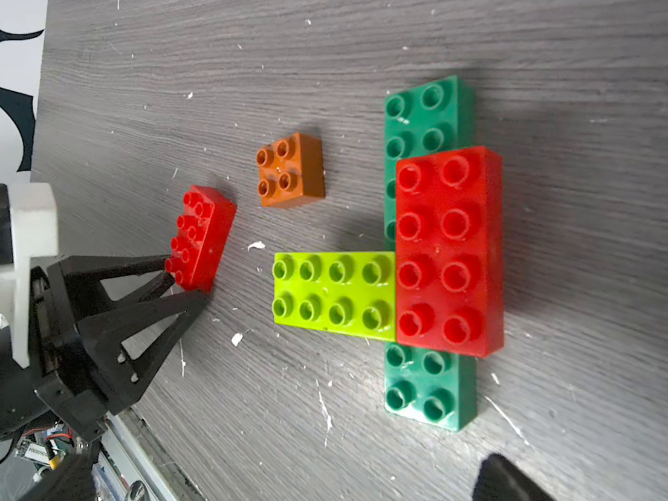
**With y growing downward, would a filter keeping objects whose y is greater than the y of the dark green brick located at (428, 384) keep the lime green brick located at (332, 294)?**
No

**If the gripper moved a little to the right in this view, would it get closer to the dark green brick located at (428, 384)?**
Yes

